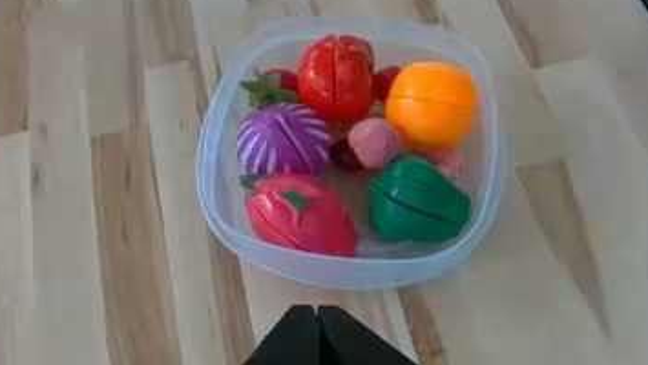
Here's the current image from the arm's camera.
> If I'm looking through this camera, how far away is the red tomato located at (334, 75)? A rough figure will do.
37 cm.
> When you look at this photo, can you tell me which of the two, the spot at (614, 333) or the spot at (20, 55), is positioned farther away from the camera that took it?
The spot at (20, 55).
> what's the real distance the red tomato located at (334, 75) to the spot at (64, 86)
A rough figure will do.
21 cm.
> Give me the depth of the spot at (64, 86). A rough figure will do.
43 cm.
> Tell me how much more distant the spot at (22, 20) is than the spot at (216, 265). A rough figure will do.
10 cm.
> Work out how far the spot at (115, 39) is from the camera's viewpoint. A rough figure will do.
45 cm.
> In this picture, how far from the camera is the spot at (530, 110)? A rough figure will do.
41 cm.
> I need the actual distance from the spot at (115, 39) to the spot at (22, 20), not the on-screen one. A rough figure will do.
8 cm.
